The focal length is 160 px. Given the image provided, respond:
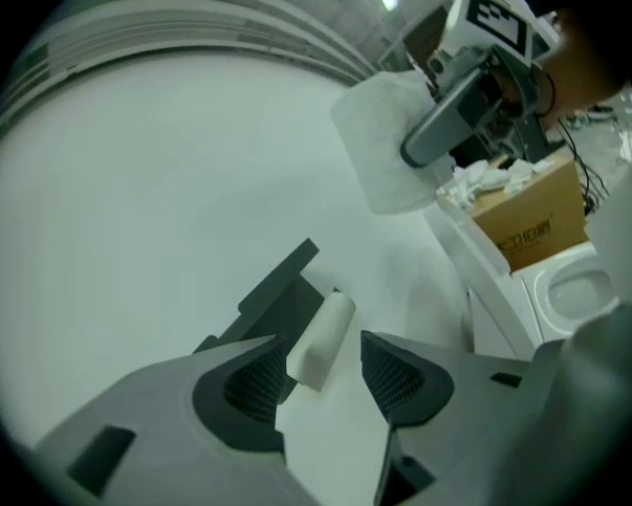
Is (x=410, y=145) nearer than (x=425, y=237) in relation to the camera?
Yes

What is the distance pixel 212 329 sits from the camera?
0.169 metres

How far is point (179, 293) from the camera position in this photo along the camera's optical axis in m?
0.164

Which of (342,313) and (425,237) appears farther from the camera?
(425,237)

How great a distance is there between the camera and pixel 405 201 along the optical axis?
13.4cm

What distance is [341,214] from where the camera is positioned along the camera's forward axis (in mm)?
381

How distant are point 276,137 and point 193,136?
212 millimetres

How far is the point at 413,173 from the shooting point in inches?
4.66

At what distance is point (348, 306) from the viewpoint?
190 mm

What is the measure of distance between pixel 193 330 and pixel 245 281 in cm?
9.6

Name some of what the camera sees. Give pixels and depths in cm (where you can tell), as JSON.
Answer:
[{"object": "holder", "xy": [279, 297]}, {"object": "old roll", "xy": [319, 337], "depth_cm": 15.9}]

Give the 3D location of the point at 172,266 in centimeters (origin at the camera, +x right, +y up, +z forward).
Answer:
(-19.3, -1.7, 17.0)

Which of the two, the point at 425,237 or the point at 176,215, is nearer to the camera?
the point at 176,215

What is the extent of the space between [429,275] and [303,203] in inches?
19.47

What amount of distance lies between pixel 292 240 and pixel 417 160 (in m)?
0.224

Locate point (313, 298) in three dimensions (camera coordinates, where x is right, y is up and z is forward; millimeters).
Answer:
(-4, -78, 266)

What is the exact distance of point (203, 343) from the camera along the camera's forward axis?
0.157m

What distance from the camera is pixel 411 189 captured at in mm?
126
